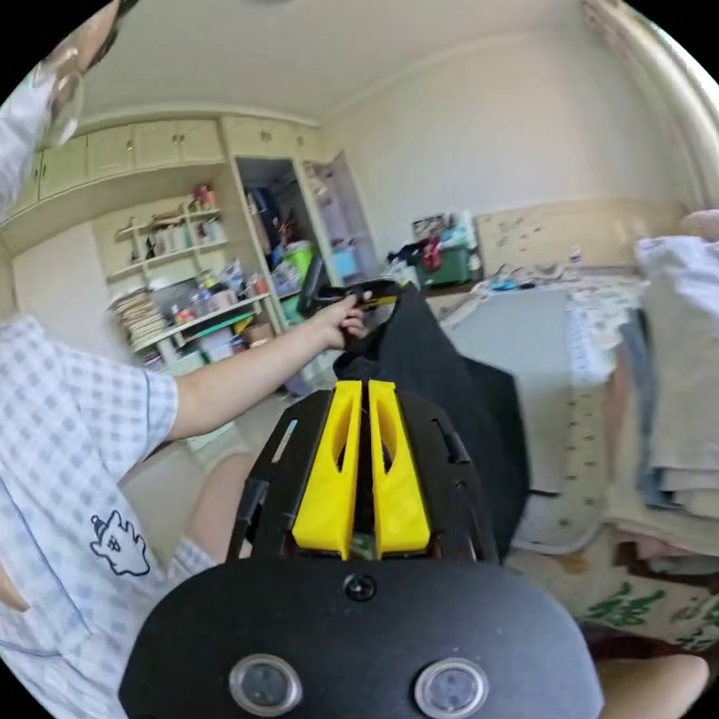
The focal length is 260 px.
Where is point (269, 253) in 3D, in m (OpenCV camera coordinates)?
(-0.996, -1.193, 2.721)

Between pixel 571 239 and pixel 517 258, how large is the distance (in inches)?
23.86

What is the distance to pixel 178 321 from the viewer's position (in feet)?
7.053

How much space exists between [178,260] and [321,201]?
199.9 cm

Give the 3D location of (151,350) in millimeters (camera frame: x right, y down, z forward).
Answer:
(-1912, -144, 1974)

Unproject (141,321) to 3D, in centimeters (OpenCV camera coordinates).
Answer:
(-182.0, -37.4, 174.7)

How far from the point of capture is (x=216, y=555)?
12.36 inches

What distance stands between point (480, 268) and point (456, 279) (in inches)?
12.60

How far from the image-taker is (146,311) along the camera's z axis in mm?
1791

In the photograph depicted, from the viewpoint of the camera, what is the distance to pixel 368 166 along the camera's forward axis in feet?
9.518

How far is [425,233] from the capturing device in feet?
9.631

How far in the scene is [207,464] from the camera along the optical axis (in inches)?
72.37

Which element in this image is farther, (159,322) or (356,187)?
(356,187)

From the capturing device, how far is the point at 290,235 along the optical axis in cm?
311.8

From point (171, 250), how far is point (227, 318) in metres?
1.027

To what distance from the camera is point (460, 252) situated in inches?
95.38

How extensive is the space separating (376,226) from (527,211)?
184.9 cm

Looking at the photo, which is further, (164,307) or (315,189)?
(315,189)

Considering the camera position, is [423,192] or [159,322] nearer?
[159,322]

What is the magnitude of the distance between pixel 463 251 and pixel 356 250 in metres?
1.607

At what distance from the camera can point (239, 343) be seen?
2830 millimetres
